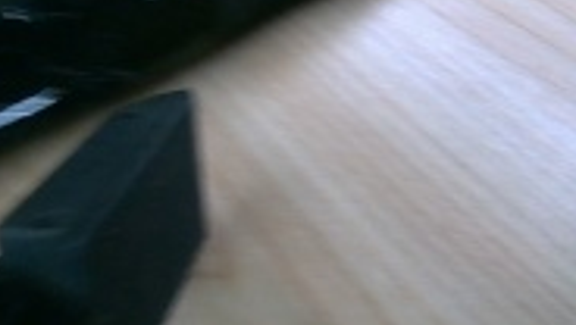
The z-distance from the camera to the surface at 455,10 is 12 centimetres.
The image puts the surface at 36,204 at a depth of 7 centimetres.
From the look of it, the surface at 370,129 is 11 centimetres from the camera.
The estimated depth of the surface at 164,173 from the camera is 8 centimetres.
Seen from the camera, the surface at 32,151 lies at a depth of 12 centimetres.
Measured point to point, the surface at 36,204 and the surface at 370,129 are 6 centimetres apart.
